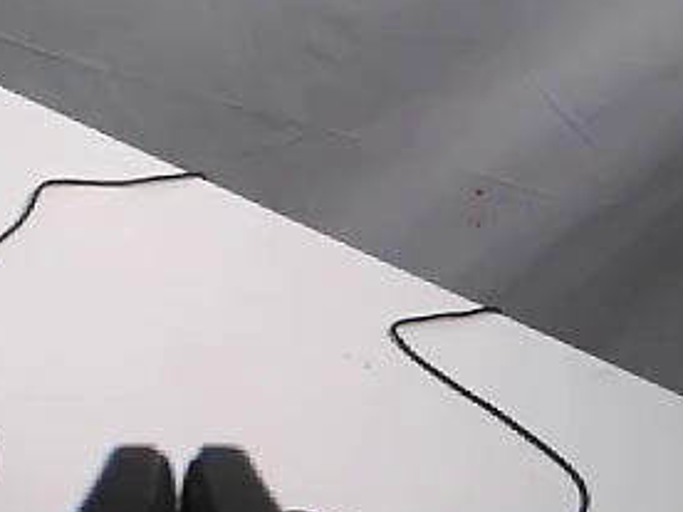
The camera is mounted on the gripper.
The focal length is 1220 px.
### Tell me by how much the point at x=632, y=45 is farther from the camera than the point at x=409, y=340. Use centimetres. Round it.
around 55 cm

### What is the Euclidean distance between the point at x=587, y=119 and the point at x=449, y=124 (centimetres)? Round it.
around 13 cm

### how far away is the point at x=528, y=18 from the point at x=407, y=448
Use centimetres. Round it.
around 74 cm

